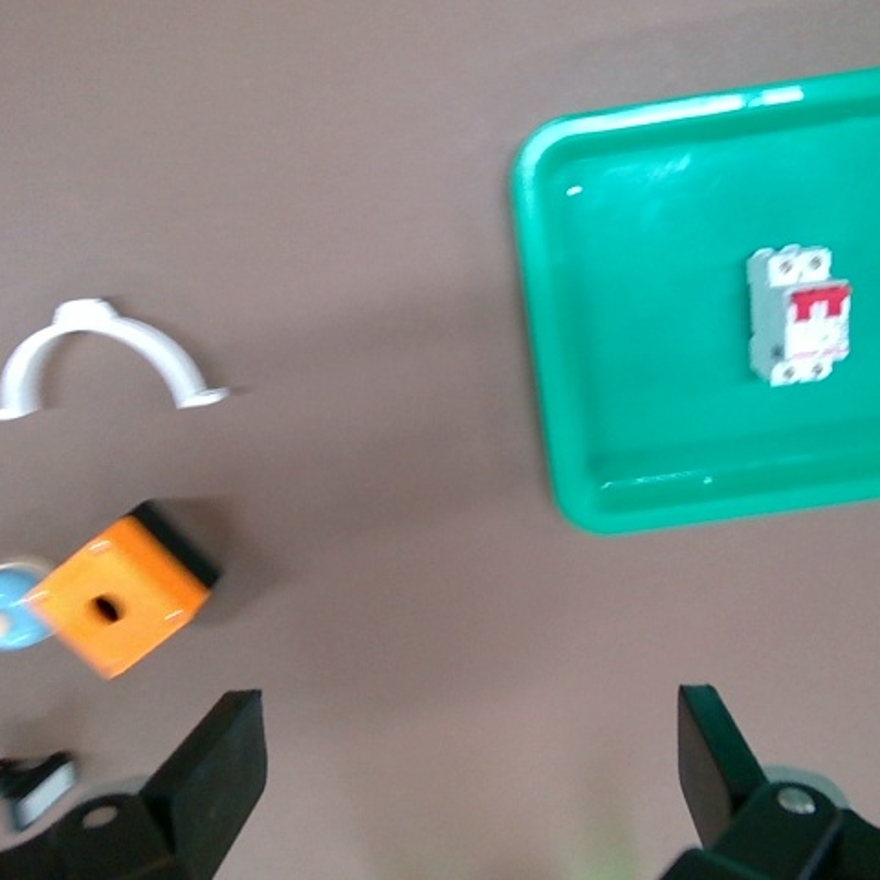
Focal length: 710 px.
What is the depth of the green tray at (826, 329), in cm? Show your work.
Physical span ≈ 26.2 cm
Endpoints: (790, 83), (851, 500)
Span in pixels = √((851 − 790)² + (500 − 83)²) = 421 px
Depth = focal length × physical span ÷ span in pixels = 710 × 26.2 ÷ 421 = 44.2 cm
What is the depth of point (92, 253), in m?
0.444
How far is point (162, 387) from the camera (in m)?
0.472
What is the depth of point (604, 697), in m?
0.554
